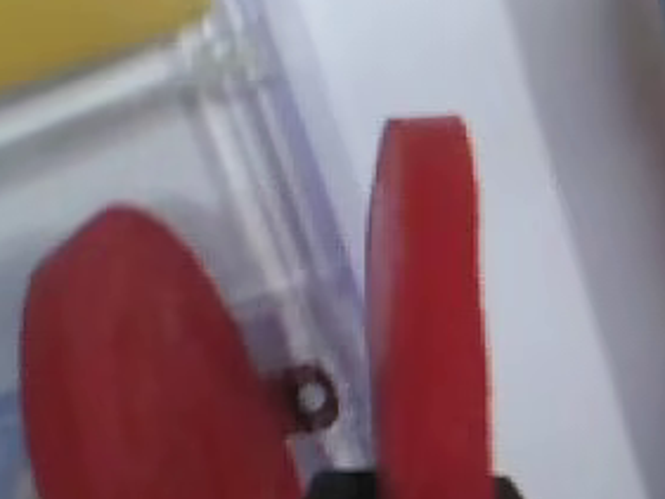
Q: distance from point [55, 166] to point [304, 223] (cm)? Round it.
A: 4
Q: distance from point [297, 372] to point [396, 88] (cm)? Round it.
A: 5
Q: distance from point [126, 91] to point [254, 154] (cm)? Round it.
A: 2
Q: the depth at point [297, 372] (cm)? Round it.
A: 20
Q: For this image, determine the depth of point [55, 166]. Report lengths in cm. Round it.
A: 20
Q: Can you tell how far point [327, 240] is from the camera (cm)? Round it.
A: 20
Q: Range to point [126, 91] (cm)? Round it.
A: 20
Q: depth from camera for point [304, 223]
Report lengths in cm. Round it.
A: 20
